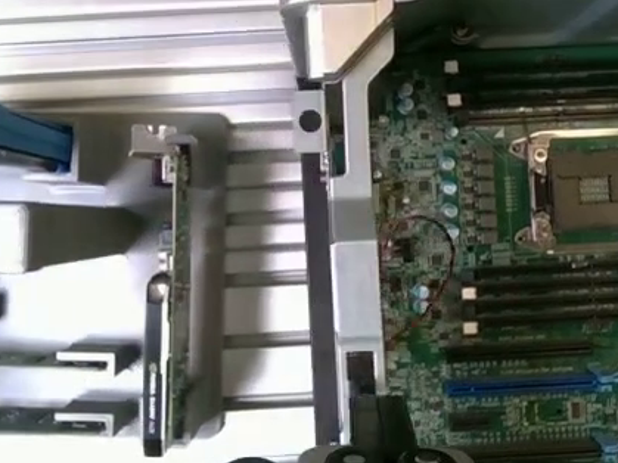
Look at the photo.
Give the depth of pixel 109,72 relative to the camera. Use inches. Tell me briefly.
Maybe 15.2 inches.

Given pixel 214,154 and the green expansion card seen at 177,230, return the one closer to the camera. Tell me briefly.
Closer: the green expansion card seen at 177,230

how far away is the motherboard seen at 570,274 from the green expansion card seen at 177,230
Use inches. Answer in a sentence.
It's about 9.3 inches.

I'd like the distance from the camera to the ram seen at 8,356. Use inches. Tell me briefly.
Somewhere near 14.9 inches.

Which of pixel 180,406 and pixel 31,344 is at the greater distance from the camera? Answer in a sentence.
My answer is pixel 31,344.

